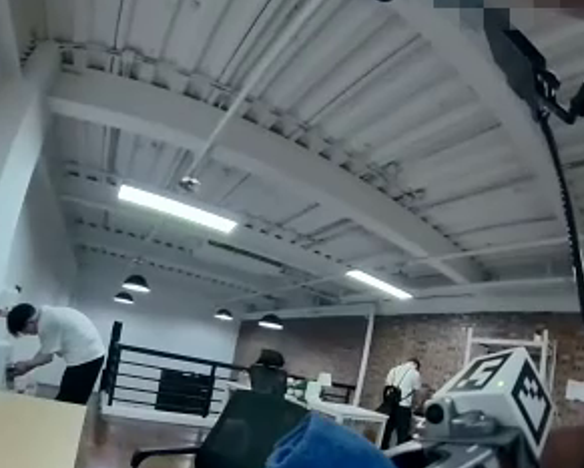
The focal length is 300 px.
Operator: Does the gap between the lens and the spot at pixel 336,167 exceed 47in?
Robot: yep
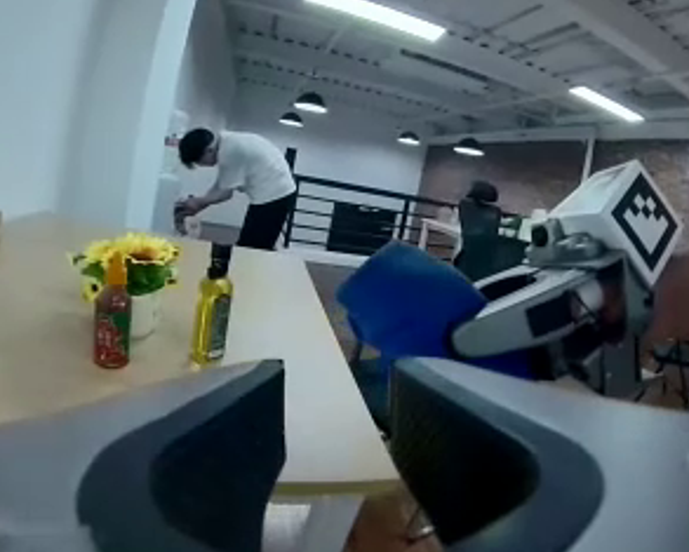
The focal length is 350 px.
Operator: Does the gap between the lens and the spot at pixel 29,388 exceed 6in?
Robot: yep
